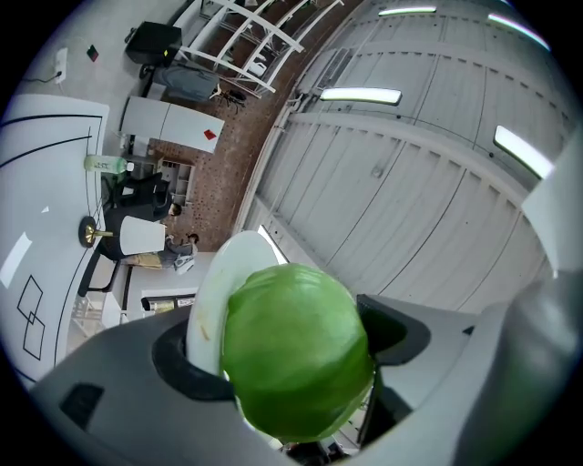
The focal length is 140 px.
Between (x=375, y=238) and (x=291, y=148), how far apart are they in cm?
229.9

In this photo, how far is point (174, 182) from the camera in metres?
2.035

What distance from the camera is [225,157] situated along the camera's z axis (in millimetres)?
2381

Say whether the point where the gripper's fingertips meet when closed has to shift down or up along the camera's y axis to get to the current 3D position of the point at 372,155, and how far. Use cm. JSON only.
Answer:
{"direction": "up", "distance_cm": 100.5}

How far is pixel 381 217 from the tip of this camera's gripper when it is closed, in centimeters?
160.3

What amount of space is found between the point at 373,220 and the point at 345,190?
0.542m

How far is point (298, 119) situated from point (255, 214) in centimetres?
233.9

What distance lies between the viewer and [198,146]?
1.580 m

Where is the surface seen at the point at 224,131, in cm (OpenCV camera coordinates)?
(-128.0, -188.3, 207.8)

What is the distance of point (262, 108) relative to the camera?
7.038 feet

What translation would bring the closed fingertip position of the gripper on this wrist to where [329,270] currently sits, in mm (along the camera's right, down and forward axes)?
(469, 460, 1633)

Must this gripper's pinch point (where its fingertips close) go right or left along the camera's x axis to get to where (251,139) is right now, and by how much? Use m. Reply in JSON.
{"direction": "left", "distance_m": 0.851}

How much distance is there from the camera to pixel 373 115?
4.493 feet

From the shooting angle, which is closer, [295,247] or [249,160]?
[295,247]

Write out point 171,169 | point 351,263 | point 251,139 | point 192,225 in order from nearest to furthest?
point 351,263 < point 171,169 < point 251,139 < point 192,225

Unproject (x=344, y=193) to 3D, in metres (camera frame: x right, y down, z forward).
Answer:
(0.677, -0.506, 1.703)

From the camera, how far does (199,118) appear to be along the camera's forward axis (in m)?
1.363

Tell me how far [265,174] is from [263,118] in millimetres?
1247

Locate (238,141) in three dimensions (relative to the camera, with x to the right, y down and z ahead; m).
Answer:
(-1.084, -1.795, 2.331)

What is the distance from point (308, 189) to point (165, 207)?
82.92 inches

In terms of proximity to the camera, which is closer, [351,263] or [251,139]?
[351,263]

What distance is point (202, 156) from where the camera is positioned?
212.2 cm

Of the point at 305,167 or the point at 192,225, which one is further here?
the point at 192,225

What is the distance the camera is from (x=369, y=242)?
4.778 feet

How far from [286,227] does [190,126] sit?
6.976 feet

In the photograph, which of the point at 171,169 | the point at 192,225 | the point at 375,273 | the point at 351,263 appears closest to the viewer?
the point at 375,273

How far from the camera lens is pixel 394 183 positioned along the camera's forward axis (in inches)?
49.61
